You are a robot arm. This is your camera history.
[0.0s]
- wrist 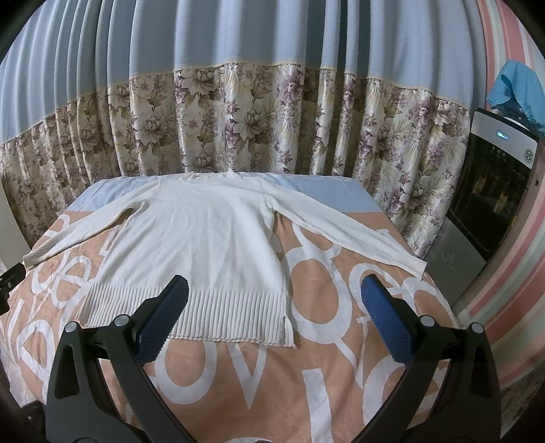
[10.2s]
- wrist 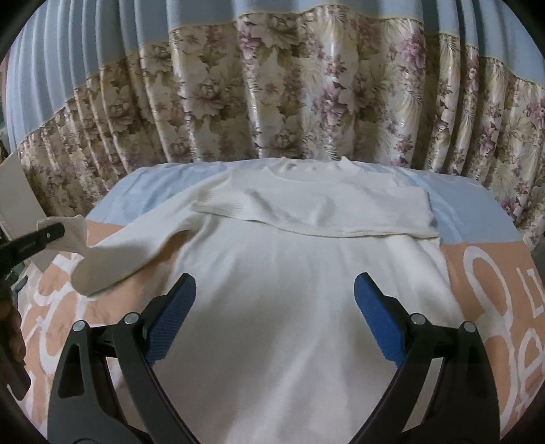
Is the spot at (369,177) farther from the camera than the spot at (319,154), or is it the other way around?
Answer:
Farther: the spot at (319,154)
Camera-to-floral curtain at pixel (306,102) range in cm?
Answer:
Roughly 57.4 centimetres from the viewpoint.
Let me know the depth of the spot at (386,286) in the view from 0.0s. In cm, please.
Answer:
Estimated at 33.2 centimetres.
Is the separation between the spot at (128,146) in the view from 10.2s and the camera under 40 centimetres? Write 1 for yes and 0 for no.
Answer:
0
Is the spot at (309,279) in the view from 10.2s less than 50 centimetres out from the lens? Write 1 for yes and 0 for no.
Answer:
1
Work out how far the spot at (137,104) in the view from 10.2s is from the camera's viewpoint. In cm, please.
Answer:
The spot at (137,104) in the view from 10.2s sits about 58.7 centimetres away.
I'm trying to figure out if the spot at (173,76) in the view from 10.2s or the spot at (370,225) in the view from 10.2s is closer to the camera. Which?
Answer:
the spot at (370,225) in the view from 10.2s
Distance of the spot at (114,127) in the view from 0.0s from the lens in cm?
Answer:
70.0 centimetres from the camera.
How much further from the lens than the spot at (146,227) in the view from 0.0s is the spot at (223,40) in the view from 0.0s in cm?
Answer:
14.8 centimetres, approximately.
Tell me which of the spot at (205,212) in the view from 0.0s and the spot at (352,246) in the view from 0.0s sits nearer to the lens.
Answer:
The spot at (352,246) in the view from 0.0s is in front.
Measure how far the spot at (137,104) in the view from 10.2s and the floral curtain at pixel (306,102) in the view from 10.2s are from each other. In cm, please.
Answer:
My estimate is 61.6 centimetres.
